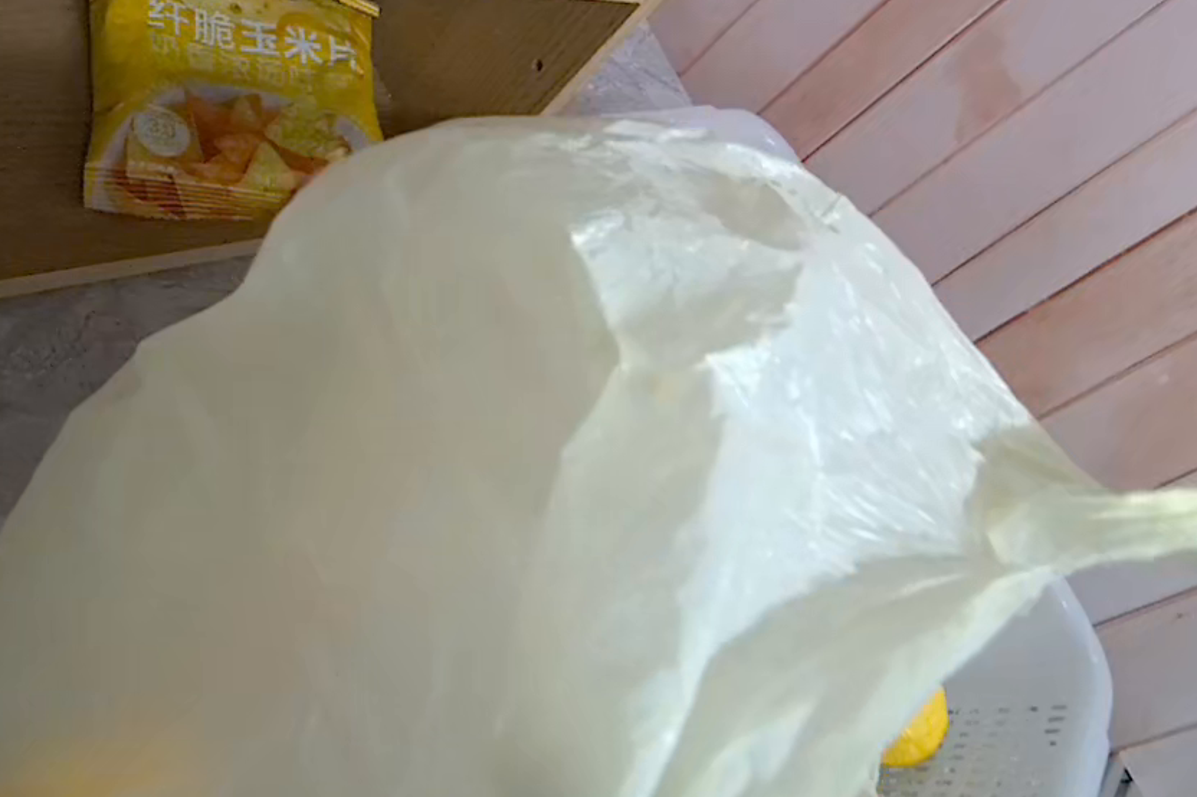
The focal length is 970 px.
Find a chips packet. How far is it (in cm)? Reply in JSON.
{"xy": [229, 85], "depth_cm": 39.2}
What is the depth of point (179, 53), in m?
0.39
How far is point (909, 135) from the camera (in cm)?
75.1
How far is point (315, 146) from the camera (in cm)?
40.1
